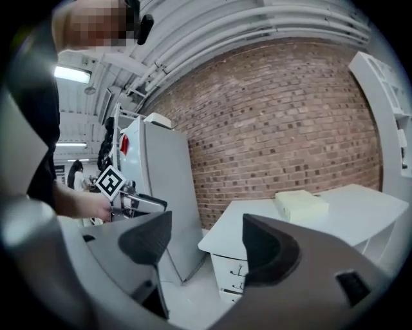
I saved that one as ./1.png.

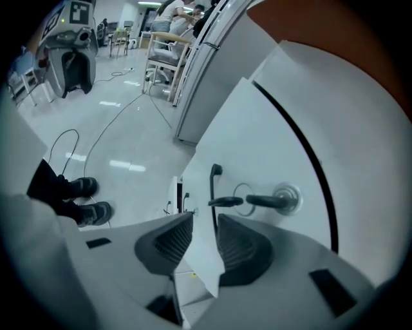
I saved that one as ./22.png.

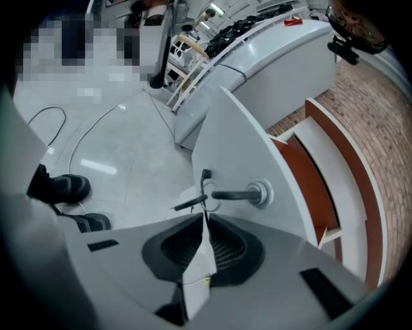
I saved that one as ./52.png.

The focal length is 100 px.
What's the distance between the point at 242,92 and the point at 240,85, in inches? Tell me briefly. It comes to 1.9 in.
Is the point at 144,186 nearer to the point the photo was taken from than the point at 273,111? Yes
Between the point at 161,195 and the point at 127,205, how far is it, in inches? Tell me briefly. 7.7 in or so.
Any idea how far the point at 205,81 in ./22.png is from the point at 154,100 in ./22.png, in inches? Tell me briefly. It comes to 33.4 in.
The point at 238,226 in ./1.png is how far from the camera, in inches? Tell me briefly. I'd estimate 19.1 in.
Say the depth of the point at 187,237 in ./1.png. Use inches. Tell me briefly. Around 31.6 in.
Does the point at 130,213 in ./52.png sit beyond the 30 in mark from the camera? No
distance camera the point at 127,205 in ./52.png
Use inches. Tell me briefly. About 14.7 in.
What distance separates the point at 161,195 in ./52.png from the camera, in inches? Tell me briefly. 20.8 in or so.
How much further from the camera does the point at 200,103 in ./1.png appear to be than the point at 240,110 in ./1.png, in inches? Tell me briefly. About 8.1 in.
